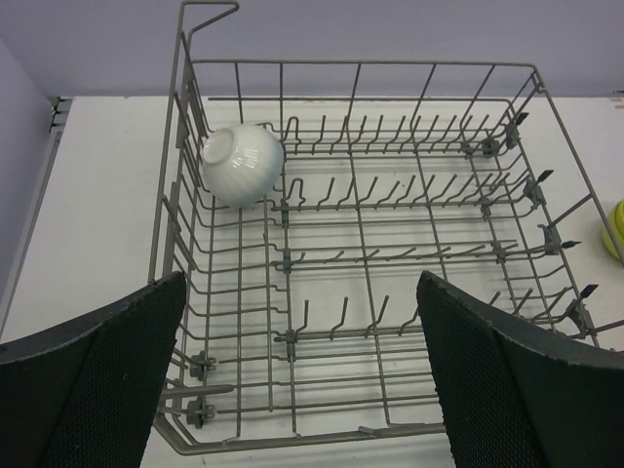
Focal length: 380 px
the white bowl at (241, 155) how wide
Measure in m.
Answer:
Close to 0.110 m.
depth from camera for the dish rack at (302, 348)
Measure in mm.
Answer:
Estimated at 485 mm.
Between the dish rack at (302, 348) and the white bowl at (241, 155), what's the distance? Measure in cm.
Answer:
About 25.8 cm apart.
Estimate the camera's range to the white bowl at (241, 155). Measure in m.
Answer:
Looks like 0.482 m.
